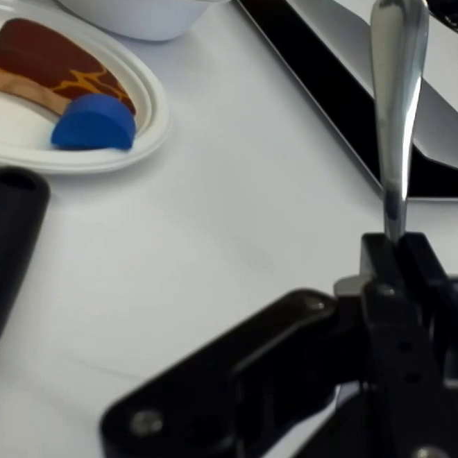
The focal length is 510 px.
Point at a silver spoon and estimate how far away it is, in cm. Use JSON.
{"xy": [397, 78], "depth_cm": 17.0}
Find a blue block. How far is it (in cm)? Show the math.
Position in the image: (94, 123)
Opposite edges: (58, 121), (135, 122)
Size in the image = √((135 − 58)² + (122 − 121)²) = 77 px
Physical size ≈ 3.5 cm
Distance = focal length × physical size / size in the image = 510 × 3.5 / 77 = 23.2 cm
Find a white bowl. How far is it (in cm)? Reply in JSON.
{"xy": [136, 5], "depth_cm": 33.4}
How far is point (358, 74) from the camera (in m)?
0.416
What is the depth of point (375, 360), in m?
0.094
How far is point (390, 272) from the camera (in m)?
0.140
